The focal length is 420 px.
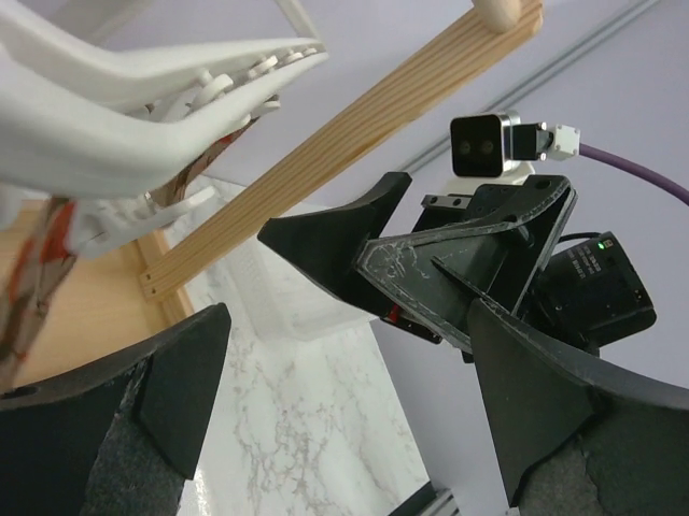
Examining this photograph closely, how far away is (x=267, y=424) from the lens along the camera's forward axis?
662 mm

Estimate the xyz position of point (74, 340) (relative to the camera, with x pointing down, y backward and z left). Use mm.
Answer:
(97, -502, 332)

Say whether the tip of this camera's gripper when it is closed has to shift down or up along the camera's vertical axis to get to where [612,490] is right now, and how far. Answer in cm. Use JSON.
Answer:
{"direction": "down", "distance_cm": 2.0}

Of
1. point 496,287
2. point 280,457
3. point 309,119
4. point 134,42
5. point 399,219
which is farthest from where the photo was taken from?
point 399,219

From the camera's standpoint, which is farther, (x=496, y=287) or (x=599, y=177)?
(x=599, y=177)

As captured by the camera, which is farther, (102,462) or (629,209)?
(629,209)

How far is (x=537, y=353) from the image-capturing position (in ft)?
0.32

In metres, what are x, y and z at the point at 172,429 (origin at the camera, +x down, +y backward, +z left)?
(0.042, -0.104, 0.044)

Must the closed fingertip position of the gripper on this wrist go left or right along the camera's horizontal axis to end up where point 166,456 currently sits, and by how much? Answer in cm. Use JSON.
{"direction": "left", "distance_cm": 4.3}

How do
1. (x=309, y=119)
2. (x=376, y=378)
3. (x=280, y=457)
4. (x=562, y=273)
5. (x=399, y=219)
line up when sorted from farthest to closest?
(x=399, y=219), (x=376, y=378), (x=309, y=119), (x=280, y=457), (x=562, y=273)

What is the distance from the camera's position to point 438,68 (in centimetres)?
35.9

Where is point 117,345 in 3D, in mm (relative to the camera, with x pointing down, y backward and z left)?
(111, -539, 300)

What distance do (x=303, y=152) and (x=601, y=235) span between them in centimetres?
28.7

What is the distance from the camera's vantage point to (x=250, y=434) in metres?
0.63

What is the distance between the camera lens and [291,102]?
739 mm

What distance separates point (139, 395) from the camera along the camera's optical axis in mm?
88

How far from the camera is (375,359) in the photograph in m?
0.98

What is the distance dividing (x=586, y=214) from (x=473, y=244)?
775 millimetres

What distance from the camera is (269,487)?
0.61 m

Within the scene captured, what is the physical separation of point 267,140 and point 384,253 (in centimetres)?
69.8

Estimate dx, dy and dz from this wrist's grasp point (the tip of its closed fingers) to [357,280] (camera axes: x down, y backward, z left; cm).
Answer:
(-0.5, -12.8, -0.6)

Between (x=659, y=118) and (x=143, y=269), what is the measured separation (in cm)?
95.2

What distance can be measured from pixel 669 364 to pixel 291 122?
2.694 ft

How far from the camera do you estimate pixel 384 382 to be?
3.150 ft

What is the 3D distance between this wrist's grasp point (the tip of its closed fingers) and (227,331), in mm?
44
